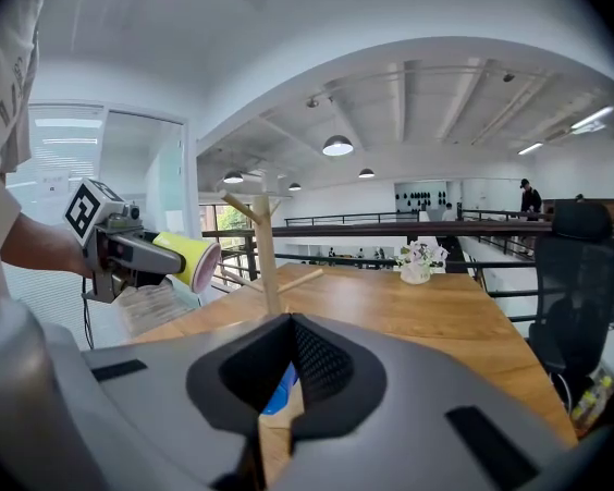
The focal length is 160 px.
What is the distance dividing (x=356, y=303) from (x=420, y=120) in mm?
6036

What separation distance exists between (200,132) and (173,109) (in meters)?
0.46

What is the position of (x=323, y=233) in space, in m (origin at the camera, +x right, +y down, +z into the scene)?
(0.117, -0.082, 1.126)

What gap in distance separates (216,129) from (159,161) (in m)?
1.08

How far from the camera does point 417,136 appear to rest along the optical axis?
469.8 centimetres

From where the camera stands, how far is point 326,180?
23.145 ft

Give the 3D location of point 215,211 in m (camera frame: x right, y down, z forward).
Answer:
(-3.615, -1.301, 5.781)

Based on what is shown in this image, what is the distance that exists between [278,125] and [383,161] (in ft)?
14.80

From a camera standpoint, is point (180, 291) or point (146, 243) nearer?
point (146, 243)

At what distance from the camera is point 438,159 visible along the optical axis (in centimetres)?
497.0

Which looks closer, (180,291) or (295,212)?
(180,291)

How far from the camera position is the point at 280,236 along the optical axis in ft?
4.43

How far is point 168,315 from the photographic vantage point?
5.551ft

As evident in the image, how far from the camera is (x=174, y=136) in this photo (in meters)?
1.43

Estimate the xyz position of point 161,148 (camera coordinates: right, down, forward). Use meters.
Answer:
(-1.978, -1.302, 1.528)

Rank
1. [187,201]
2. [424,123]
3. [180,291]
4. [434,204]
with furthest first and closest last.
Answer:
1. [434,204]
2. [424,123]
3. [180,291]
4. [187,201]

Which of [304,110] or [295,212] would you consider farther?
[295,212]

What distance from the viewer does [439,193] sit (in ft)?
19.24

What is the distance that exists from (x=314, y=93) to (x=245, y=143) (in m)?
2.98

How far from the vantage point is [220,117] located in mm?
1348

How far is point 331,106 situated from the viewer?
290.1 centimetres

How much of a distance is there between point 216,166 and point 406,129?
21.503 ft

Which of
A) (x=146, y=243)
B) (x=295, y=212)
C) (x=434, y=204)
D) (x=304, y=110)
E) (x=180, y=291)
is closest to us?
(x=146, y=243)
